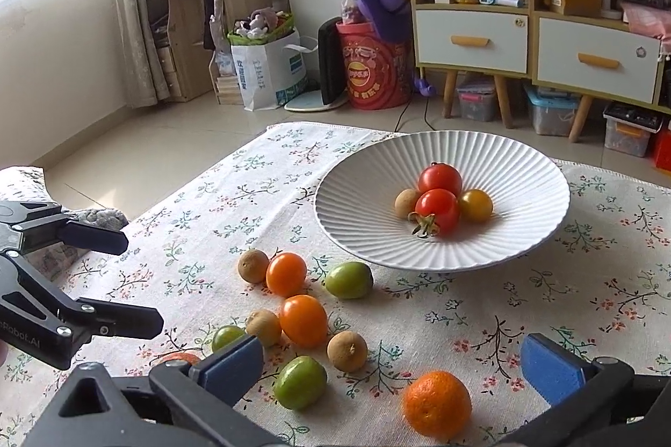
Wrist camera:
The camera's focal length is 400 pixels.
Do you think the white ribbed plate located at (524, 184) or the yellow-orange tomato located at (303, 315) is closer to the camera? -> the yellow-orange tomato
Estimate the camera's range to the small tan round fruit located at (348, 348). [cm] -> 22.9 centimetres
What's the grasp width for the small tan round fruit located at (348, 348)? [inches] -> 1.0 inches
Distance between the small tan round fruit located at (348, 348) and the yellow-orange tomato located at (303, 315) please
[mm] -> 40 millimetres
